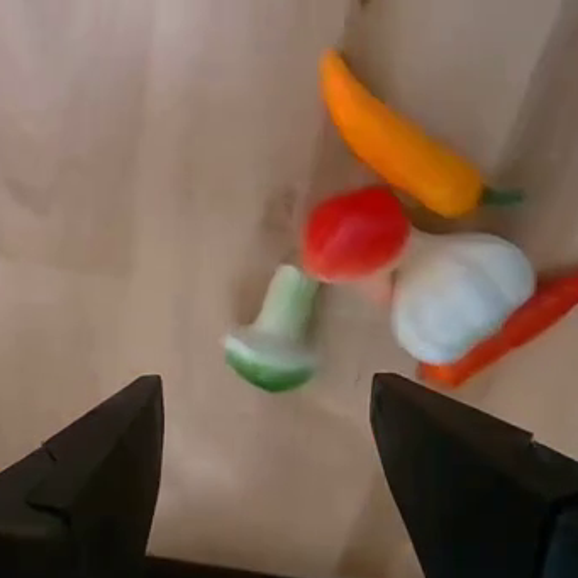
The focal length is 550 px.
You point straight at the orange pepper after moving 1.4 in to the right and 1.8 in up.
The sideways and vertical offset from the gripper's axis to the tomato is 1.0 in to the right and 1.1 in up.
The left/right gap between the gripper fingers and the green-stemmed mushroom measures 0.3 in to the right.
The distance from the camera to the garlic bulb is 5.2 in.
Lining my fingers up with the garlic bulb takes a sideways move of 1.9 in to the right.
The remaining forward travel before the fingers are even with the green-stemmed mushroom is 1.8 in.
